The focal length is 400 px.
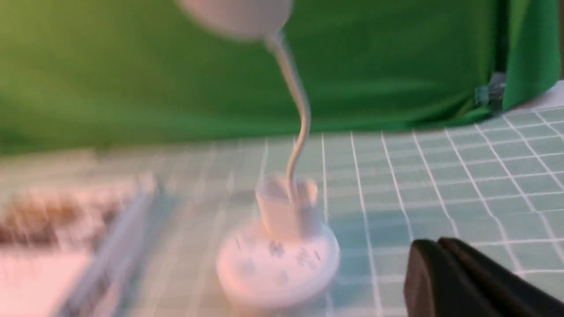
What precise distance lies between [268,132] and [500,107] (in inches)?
14.58

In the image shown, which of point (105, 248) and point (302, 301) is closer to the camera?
point (302, 301)

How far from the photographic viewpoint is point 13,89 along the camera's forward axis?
2.206 feet

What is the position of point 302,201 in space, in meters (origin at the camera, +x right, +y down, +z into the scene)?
(0.013, 0.038, 0.424)

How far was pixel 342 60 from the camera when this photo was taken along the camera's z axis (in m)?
0.61

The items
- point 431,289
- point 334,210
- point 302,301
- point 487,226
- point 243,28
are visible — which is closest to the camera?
point 431,289

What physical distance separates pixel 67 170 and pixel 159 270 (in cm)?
37.6

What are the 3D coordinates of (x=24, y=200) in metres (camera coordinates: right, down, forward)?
(-0.439, 0.057, 0.662)

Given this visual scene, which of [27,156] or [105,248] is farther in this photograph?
[27,156]

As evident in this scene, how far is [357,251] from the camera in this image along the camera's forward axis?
0.45m

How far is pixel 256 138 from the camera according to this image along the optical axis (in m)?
0.69

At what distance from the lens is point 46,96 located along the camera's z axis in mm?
676

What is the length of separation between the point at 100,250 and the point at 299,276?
0.24m

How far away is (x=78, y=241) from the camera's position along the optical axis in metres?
0.48

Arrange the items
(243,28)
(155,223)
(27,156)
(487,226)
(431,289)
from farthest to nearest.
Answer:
(27,156) → (155,223) → (487,226) → (243,28) → (431,289)

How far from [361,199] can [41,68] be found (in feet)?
1.80

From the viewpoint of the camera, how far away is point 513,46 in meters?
0.57

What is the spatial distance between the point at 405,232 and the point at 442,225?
0.04 meters

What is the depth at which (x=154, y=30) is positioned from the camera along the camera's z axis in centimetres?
59.9

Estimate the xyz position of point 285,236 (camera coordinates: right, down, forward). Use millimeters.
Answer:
(-5, 78, 439)

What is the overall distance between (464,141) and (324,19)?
0.27 metres

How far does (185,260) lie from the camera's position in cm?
48.1

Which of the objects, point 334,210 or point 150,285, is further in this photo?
point 334,210
